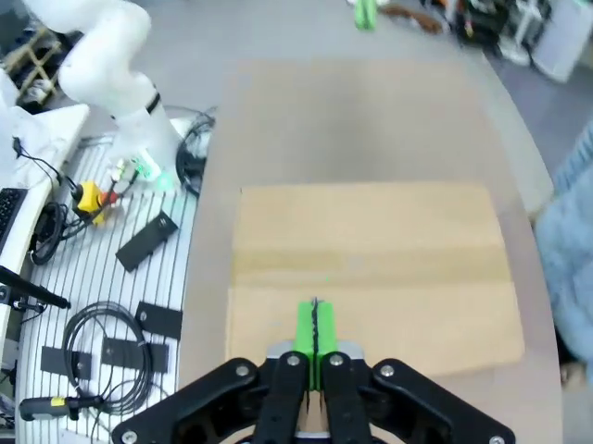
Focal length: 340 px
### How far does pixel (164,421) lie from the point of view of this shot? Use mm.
About 75 mm.

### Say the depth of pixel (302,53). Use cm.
Its depth is about 215.3 cm.

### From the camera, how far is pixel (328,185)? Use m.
About 0.436 m from the camera.

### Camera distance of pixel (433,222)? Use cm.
40.1 cm or so.

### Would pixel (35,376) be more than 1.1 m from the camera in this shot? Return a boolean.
false

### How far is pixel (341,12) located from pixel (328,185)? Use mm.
It's about 2784 mm.

